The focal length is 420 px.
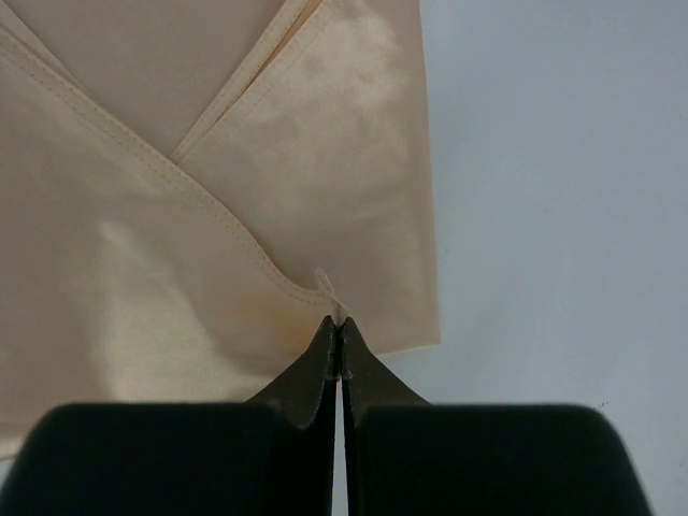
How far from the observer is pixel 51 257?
0.516ft

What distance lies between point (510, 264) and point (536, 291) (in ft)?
0.088

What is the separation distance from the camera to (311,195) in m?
0.186

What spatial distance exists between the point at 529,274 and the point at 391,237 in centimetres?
9.6

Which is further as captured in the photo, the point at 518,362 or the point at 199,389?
the point at 518,362

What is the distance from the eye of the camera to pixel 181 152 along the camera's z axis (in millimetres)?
167

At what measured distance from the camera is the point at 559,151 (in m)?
0.244

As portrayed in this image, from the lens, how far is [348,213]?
0.630ft

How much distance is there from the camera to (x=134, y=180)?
0.530ft

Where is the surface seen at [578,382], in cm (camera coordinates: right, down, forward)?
(15.0, 7.8, 26.4)

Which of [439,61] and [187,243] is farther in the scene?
[439,61]

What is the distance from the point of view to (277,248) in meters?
0.185

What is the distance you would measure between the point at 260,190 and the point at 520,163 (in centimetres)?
14.7

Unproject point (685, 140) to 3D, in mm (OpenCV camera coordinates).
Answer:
(236, -82, 286)

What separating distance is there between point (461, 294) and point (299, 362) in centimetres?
14.7

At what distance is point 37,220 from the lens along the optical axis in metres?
0.155

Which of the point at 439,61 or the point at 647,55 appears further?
the point at 647,55

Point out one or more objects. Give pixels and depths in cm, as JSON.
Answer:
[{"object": "napkin", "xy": [161, 215], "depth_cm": 16.6}]
